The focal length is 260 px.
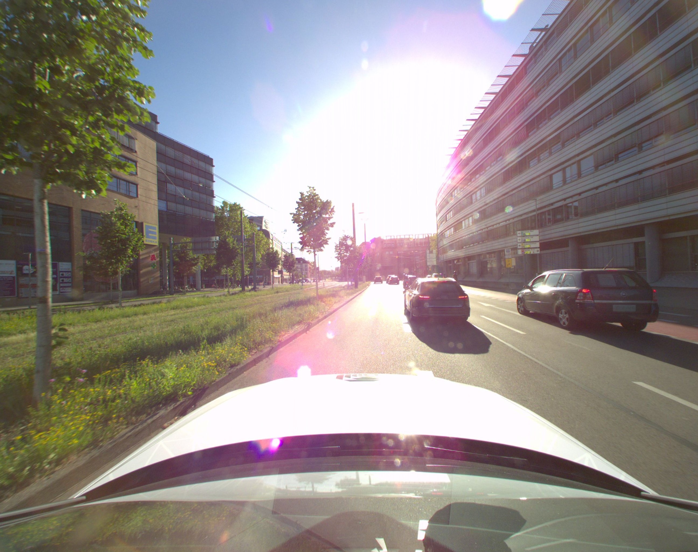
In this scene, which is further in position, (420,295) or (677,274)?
(677,274)

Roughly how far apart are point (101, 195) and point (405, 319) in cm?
816

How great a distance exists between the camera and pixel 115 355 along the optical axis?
5.04 meters

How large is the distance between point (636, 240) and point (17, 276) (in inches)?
2084

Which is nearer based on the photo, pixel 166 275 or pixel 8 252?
pixel 8 252

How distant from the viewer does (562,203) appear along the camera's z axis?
933 inches

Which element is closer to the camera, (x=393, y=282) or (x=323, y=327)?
(x=323, y=327)

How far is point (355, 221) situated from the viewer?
96.1 feet

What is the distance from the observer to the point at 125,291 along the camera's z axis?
115ft

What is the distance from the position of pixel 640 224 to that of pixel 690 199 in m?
3.09

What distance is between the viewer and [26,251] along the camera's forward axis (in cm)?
2572

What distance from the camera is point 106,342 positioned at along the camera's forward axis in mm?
7463

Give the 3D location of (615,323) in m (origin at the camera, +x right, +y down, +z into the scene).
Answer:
(6.48, 1.20, 6.46)

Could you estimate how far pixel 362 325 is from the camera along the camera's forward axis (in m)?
8.14

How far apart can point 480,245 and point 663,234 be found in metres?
22.1

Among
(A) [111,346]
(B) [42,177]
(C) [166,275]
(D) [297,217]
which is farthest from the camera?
(C) [166,275]

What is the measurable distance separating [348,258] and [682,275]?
74.4ft

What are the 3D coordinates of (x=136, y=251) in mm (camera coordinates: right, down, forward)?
(-13771, -1432, 16538)

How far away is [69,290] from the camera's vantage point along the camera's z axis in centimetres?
2886

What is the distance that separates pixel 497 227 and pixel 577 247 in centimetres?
1201

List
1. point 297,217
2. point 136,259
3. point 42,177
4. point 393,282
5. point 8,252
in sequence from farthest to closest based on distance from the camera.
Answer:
1. point 393,282
2. point 8,252
3. point 136,259
4. point 297,217
5. point 42,177

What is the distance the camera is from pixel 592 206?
20883 mm

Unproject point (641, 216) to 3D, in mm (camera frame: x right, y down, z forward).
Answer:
(19053, -3760, 17308)
